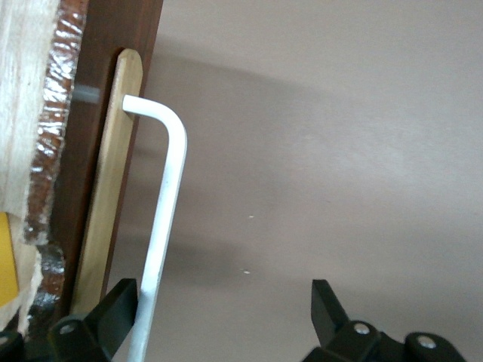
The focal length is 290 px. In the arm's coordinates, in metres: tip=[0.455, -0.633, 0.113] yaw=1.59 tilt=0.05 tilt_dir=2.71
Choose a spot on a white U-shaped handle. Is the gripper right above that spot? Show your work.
White U-shaped handle: pixel (133, 105)
Spot straight below the gripper: (230, 242)
Error right in the image: about -0.041 m
Error up in the image: about 0.102 m
Image right, in the arm's axes = (cos(yaw), sin(yaw)) = (cos(1.59), sin(1.59)) = (-0.019, 1.000)
Image up, in the arm's axes = (-sin(yaw), cos(yaw)) = (-1.000, -0.019)
Move = error right * image right + error up * image up = -0.041 * (-0.019, 1.000) + 0.102 * (-1.000, -0.019) = (-0.101, -0.043) m
Goal = tip + move = (0.455, -0.633) + (-0.101, -0.043) = (0.354, -0.676) m
Length of the move = sqrt((-0.101)^2 + (-0.043)^2) = 0.110 m
Lined up (within 0.02 m)? 0.110 >= 0.02, so no
